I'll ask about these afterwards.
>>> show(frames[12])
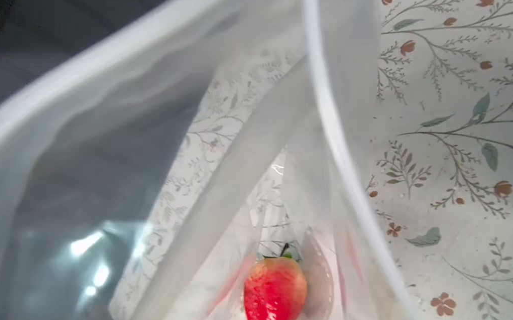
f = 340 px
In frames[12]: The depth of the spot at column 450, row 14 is 32.1 centimeters.
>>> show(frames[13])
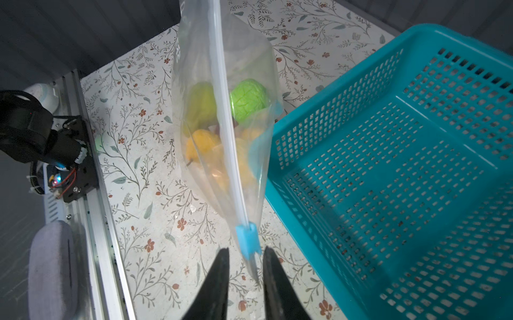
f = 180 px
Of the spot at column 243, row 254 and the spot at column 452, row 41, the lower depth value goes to the spot at column 243, row 254.
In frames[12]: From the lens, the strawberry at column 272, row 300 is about 27.7 centimeters away.
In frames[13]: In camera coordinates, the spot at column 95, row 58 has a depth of 56.1 centimeters.
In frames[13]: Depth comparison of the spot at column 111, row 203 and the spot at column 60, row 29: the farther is the spot at column 60, row 29.
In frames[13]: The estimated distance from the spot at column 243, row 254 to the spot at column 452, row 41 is 39.6 centimeters.
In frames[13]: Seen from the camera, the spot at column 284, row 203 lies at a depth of 20.8 centimeters.
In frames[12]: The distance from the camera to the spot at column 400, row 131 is 31.5 centimeters.
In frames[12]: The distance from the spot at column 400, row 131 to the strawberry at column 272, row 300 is 18.7 centimeters.
